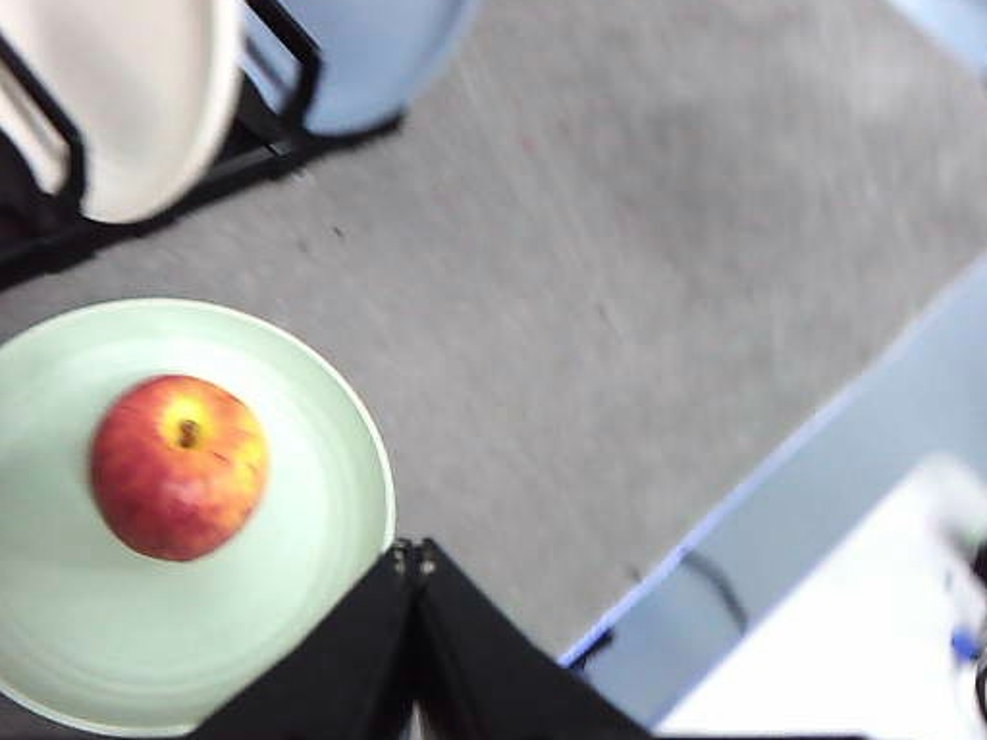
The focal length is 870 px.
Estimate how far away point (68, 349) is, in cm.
40.8
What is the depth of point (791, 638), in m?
0.453
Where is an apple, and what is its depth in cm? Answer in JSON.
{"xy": [178, 449], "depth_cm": 34.5}
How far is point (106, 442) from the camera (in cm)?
34.6
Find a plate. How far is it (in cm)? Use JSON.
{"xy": [110, 640], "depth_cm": 36.4}
